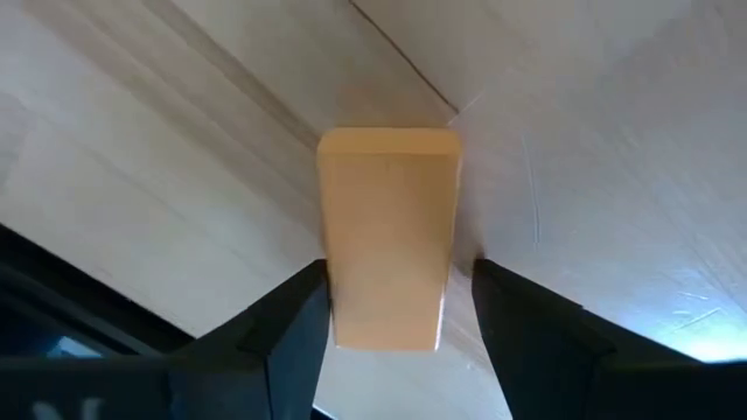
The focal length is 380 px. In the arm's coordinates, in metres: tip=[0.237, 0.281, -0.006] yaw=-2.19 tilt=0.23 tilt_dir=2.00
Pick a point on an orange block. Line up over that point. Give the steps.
Orange block: pixel (389, 239)
Spot straight below the gripper: (409, 271)
Offset right in the picture ~ -0.006 m
Offset up in the picture ~ 0.018 m
Picture right, in the arm's axes = (cos(yaw), sin(yaw)) = (cos(-2.19), sin(-2.19)) = (-0.580, -0.814)
Picture up, in the arm's axes = (-sin(yaw), cos(yaw)) = (0.814, -0.580)
Move = offset right * picture right + offset up * picture up = -0.006 * (-0.580, -0.814) + 0.018 * (0.814, -0.580) = (0.018, -0.006) m
Target = tip + move = (0.237, 0.281) + (0.018, -0.006) = (0.255, 0.275) m
Length of the move = sqrt(0.018**2 + (-0.006)**2) = 0.019 m
Lined up before moving (within 0.02 m)? 0.019 < 0.02, so yes
